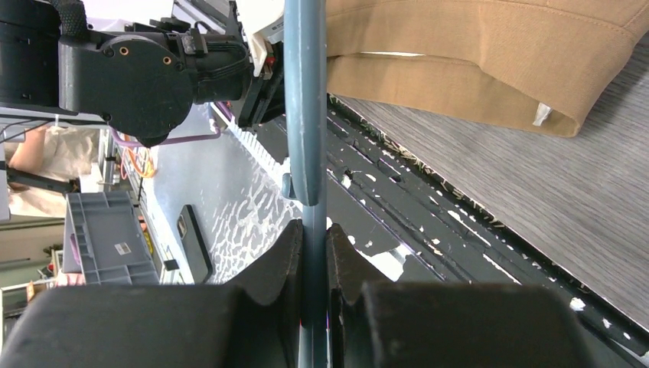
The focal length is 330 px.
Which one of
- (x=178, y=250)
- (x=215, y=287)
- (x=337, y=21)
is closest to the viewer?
(x=215, y=287)

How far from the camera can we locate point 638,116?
0.18 m

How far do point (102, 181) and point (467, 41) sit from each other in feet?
4.55

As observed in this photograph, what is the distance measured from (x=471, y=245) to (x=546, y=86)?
129mm

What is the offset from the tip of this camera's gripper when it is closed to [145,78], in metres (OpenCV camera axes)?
(-0.106, -0.086, 0.055)

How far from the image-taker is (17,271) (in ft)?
13.15

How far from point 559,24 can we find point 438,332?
211 millimetres

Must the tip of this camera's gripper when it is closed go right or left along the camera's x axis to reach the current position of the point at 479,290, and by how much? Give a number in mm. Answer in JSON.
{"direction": "right", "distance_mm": 19}

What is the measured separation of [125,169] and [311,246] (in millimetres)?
1182

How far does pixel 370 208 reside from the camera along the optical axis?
1.095 ft

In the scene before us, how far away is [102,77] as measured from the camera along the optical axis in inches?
7.79

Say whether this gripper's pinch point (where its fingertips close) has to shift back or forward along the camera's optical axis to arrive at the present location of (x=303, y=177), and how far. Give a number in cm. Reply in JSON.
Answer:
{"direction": "back", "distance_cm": 4.1}

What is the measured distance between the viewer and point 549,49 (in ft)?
0.58

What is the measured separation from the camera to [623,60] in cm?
17.3

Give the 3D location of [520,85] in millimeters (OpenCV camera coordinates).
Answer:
(115, -59, 188)

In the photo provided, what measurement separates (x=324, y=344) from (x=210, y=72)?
0.750 ft

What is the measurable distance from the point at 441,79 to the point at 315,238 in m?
0.21

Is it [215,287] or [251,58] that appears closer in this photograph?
[215,287]

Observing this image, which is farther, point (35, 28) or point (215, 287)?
point (35, 28)

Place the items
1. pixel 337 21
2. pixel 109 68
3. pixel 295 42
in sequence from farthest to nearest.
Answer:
pixel 337 21 → pixel 109 68 → pixel 295 42

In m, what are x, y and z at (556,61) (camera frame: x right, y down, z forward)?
(0.127, -0.068, 0.176)

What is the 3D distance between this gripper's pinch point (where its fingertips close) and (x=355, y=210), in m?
0.20

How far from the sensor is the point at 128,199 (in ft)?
3.60

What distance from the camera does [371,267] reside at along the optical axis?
0.299 ft

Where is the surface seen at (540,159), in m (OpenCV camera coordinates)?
(0.149, -0.020, 0.222)

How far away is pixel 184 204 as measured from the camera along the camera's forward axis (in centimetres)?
69.8

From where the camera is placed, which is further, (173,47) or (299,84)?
(173,47)
